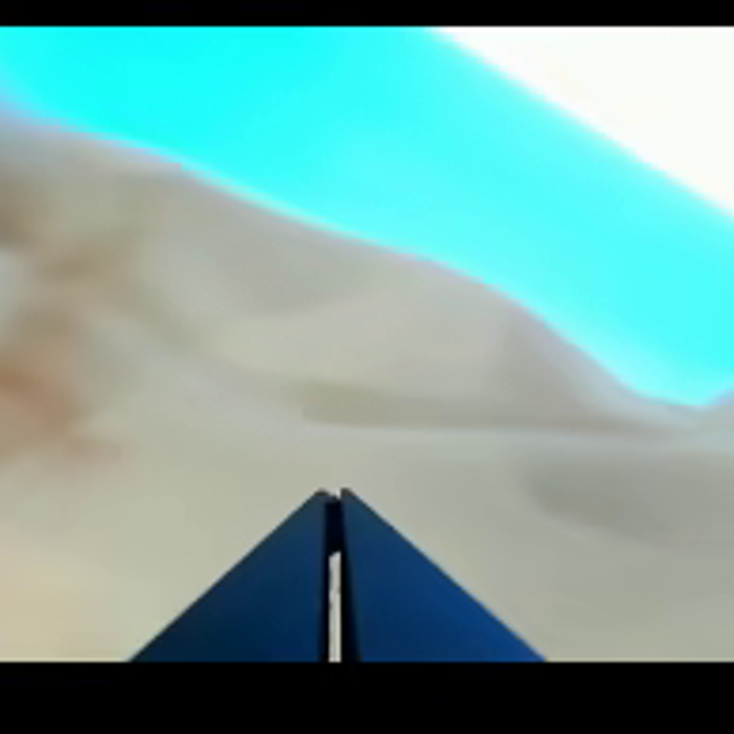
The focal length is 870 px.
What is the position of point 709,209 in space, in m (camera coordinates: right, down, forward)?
(0.103, -0.047, 0.270)

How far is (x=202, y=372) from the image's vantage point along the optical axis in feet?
0.99

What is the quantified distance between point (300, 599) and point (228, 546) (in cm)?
18.8

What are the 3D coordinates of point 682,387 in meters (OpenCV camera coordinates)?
(0.095, 0.006, 0.270)

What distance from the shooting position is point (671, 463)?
0.27m

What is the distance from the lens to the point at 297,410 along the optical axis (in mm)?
294

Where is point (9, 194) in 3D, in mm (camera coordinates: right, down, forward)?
(-136, -66, 324)

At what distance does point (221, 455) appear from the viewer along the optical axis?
0.985 feet

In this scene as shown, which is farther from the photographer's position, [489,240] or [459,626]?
[489,240]

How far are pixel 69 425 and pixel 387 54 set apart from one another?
0.17 meters

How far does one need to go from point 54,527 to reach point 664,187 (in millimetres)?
239

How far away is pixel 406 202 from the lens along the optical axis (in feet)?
0.95

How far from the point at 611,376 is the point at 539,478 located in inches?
1.52

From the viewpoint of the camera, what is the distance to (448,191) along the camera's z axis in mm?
288

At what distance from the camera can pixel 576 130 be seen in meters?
0.28

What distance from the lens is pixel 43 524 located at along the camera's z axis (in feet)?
1.03

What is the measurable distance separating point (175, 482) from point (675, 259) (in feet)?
0.59

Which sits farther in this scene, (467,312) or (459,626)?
(467,312)

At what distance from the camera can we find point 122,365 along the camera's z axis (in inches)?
12.23

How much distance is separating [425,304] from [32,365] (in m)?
0.15
